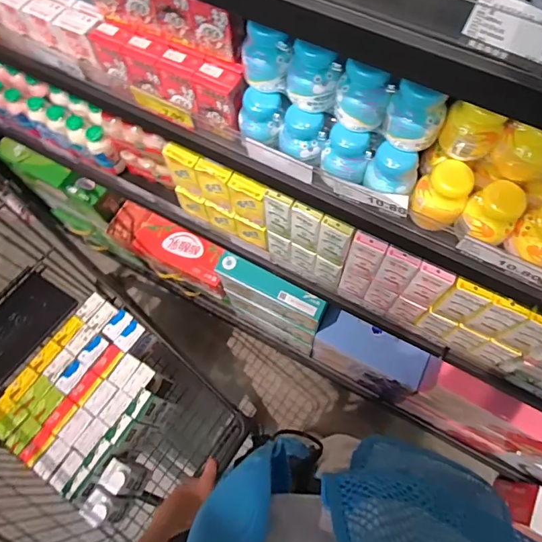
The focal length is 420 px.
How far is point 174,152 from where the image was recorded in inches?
27.68

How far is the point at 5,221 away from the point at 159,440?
1.847ft

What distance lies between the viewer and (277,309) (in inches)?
41.00

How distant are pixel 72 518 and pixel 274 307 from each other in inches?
21.56

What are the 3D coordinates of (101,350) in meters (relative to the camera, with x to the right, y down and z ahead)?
(-0.376, 0.165, 1.002)

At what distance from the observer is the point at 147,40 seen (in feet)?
1.60

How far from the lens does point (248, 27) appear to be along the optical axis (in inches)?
15.65

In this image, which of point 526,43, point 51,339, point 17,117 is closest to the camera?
point 526,43

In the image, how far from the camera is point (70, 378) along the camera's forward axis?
98.5 cm

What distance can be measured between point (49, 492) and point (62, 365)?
0.788ft

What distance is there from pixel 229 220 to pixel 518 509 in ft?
3.49

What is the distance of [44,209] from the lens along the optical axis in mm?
1361

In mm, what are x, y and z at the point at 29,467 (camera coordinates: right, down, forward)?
(-472, 374, 920)

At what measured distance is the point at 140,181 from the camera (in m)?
0.95

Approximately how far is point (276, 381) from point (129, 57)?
1.18 meters

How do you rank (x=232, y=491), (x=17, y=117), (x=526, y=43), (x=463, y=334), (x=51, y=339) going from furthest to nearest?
1. (x=51, y=339)
2. (x=17, y=117)
3. (x=463, y=334)
4. (x=232, y=491)
5. (x=526, y=43)

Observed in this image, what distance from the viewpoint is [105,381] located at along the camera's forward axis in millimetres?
968

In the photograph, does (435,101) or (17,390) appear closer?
(435,101)

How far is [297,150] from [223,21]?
0.522 ft

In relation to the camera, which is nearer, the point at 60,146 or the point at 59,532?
the point at 59,532

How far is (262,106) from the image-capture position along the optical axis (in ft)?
1.54

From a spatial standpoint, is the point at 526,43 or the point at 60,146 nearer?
the point at 526,43

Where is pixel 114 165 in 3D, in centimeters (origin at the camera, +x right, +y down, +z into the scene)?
(-33.3, -23.4, 89.9)
